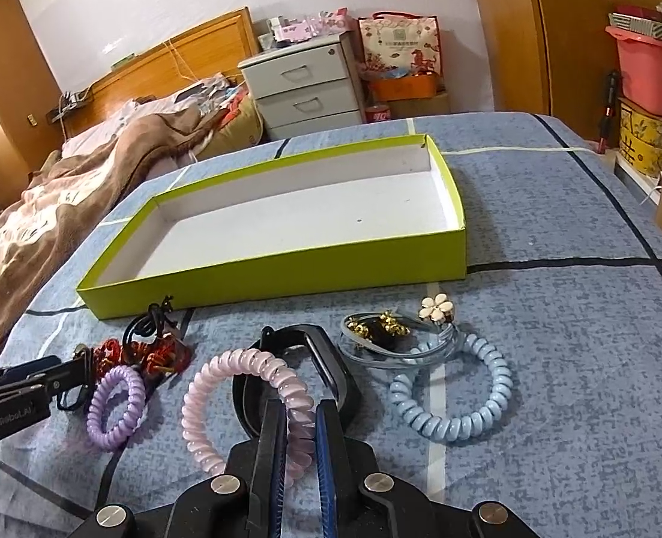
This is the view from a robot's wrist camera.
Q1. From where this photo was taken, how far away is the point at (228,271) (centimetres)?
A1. The camera is 20.6 centimetres from the point at (228,271).

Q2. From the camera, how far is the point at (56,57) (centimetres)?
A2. Somewhere near 164.6 centimetres.

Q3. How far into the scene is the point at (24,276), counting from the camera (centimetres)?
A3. The point at (24,276) sits about 56.6 centimetres away.

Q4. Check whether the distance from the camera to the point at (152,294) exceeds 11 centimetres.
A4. yes

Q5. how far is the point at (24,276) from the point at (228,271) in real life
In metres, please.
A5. Around 0.667 metres.

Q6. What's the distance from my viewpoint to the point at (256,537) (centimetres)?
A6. I'd say 5.4 centimetres.

